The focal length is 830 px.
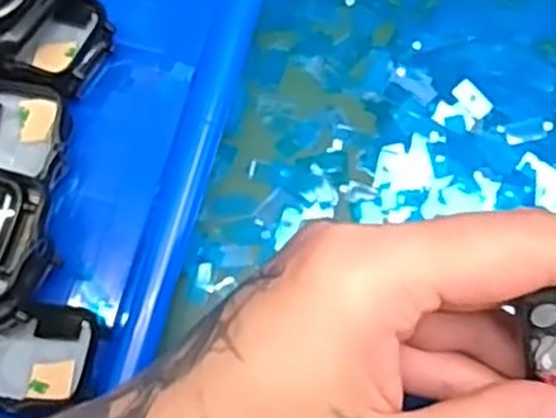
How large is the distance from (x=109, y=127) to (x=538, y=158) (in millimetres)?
163

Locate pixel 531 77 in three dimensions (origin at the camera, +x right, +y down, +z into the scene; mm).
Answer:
(98, -51, 320)

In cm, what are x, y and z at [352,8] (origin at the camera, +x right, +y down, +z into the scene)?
(3.0, -8.0, 33.0)

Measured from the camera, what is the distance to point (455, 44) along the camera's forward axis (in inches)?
12.73

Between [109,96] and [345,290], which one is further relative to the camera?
[109,96]

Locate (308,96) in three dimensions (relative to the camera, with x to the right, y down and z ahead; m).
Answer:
(0.012, -0.043, 0.321)

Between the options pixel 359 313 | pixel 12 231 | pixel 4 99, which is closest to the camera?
pixel 359 313

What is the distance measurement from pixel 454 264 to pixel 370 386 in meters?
0.03

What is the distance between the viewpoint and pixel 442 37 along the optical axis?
324mm

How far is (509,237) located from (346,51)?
0.16 meters

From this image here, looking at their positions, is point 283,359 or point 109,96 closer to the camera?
point 283,359

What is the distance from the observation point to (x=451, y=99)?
1.045 ft

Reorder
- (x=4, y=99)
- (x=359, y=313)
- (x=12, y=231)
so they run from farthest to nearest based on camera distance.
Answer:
(x=4, y=99), (x=12, y=231), (x=359, y=313)

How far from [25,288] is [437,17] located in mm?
186

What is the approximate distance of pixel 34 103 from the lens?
30.6cm

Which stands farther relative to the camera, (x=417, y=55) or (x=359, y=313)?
(x=417, y=55)

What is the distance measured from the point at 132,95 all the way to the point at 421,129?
111 mm

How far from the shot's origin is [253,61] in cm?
32.3

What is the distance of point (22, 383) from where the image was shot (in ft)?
0.95

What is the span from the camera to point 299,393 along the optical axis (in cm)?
18.1

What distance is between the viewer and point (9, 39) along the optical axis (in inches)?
11.39

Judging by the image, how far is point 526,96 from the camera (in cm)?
31.9

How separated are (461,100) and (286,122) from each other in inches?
2.65
